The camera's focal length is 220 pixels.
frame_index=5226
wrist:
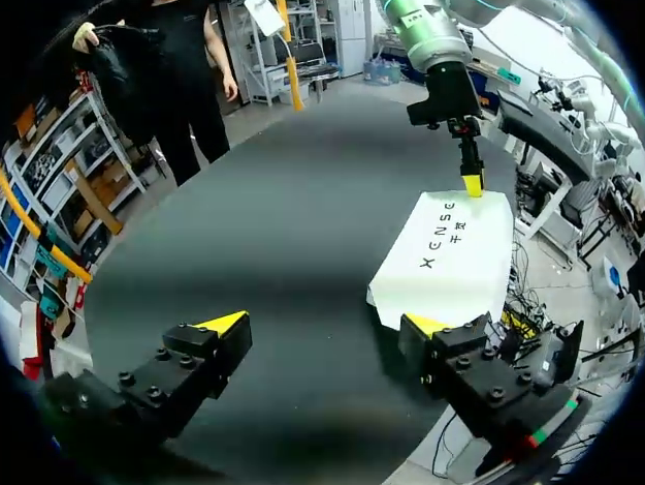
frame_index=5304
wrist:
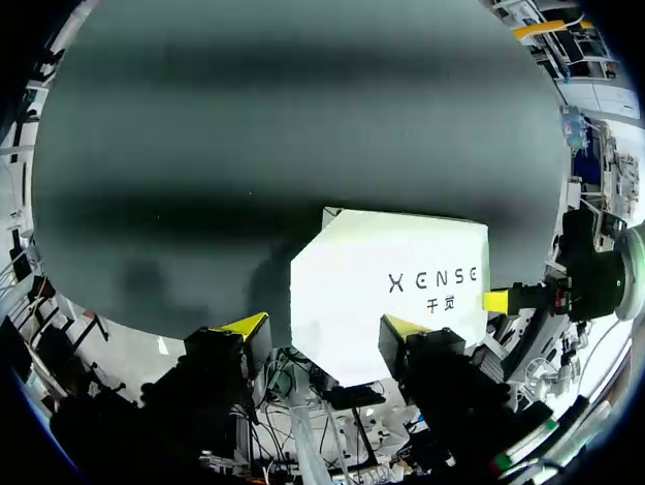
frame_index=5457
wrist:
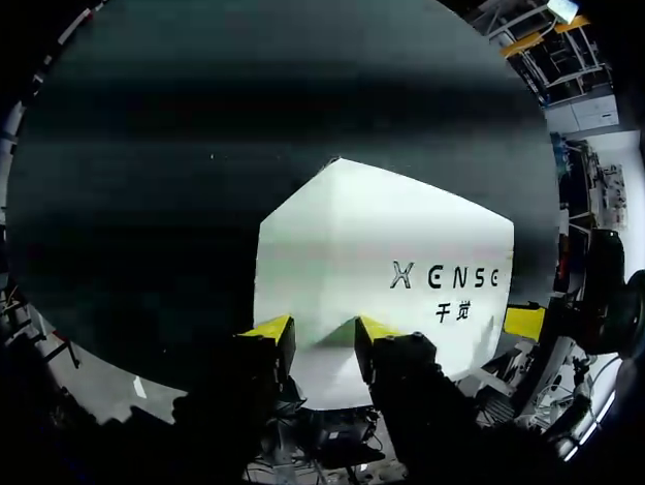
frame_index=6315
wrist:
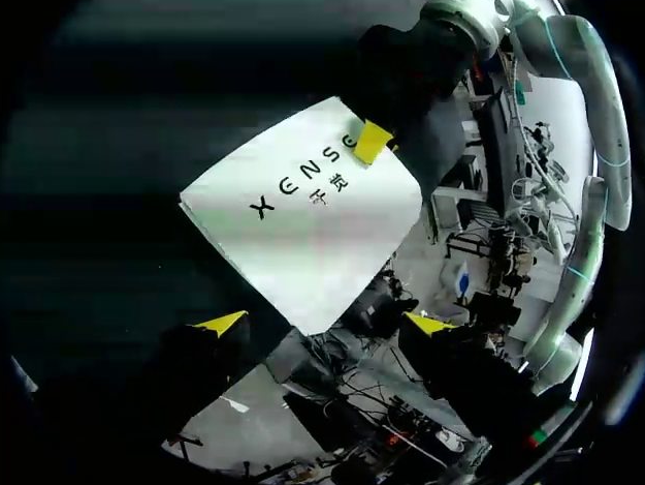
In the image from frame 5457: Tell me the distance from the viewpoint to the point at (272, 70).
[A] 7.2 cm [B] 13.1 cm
B
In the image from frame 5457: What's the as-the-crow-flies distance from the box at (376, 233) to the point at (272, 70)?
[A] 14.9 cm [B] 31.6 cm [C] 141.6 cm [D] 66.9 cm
A
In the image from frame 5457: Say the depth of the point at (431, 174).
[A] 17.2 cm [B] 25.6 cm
A
